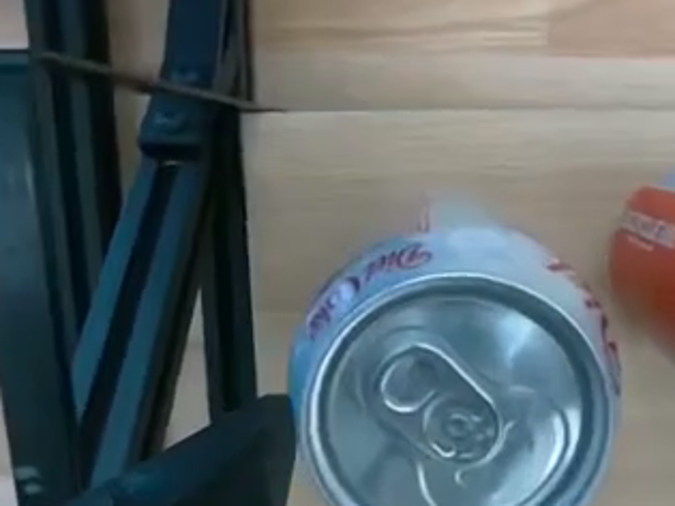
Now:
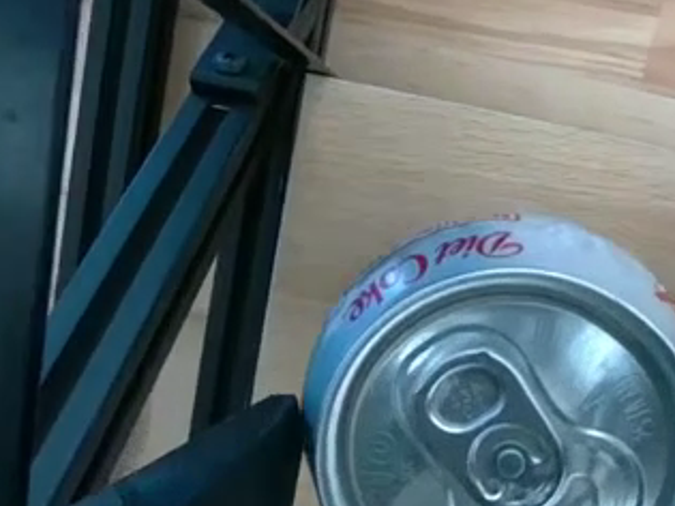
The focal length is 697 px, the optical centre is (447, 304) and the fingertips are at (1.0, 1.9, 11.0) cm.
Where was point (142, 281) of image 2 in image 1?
[139, 334]
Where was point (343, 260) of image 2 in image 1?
[311, 270]
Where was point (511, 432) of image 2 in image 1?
[452, 403]
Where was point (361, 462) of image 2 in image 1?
[340, 444]
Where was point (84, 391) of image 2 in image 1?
[114, 434]
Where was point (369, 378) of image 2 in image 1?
[333, 381]
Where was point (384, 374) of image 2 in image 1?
[344, 376]
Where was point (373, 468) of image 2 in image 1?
[351, 447]
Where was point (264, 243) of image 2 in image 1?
[238, 274]
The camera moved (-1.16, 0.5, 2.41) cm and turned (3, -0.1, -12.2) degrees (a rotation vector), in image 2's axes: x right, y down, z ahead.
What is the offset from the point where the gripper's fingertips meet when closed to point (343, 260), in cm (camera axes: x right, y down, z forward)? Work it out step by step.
Match in image 1: (311, 270)
Lens distortion: small
Without the rotation = (311, 270) rotated by (-3, 0.1, 12.2) degrees = (319, 278)
Shift in x = 319 - 343 = -24 px
Pixels from centre = 319 - 447 = -128 px
Depth = (focal length × move right - pixels from centre × move ahead) / shift = (697 × (-1.16) - (-128) × 2.41) / (-24) = (-808.52 - (-308.48)) / (-24) = -500.04 / (-24) = 20.8 cm
Right of the camera = (x - centre x) × depth / focal length = (343 - 447) × 20.8 / 697 = -3.1 cm
Down from the camera = (y - centre y) × depth / focal length = (260 - 304) × 20.8 / 697 = -1.3 cm
From the fingertips = (right, down, depth) - fingertips = (-3.1, -1.3, 20.8) - (1.0, 1.9, 11.0) = (-4.1, -3.2, 9.8) cm
Would the fingertips close on that exact spot? no
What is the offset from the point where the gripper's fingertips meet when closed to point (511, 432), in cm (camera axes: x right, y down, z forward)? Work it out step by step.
Match in image 1: (452, 403)
Lens distortion: small
Without the rotation = (452, 403) rotated by (-3, 0.1, 12.2) degrees = (428, 439)
Shift in x = 428 - 511 = -83 px
Pixels from centre = 428 - 447 = -19 px
Depth = (focal length × move right - pixels from centre × move ahead) / shift = (697 × (-1.16) - (-19) × 2.41) / (-83) = (-808.52 - (-45.79)) / (-83) = -762.73 / (-83) = 9.2 cm
Right of the camera = (x - centre x) × depth / focal length = (511 - 447) × 9.2 / 697 = 0.8 cm
Down from the camera = (y - centre y) × depth / focal length = (432 - 304) × 9.2 / 697 = 1.7 cm
From the fingertips = (right, down, depth) - fingertips = (0.8, 1.7, 9.2) - (1.0, 1.9, 11.0) = (-0.2, -0.2, -1.8) cm
Would the fingertips close on that exact spot? yes
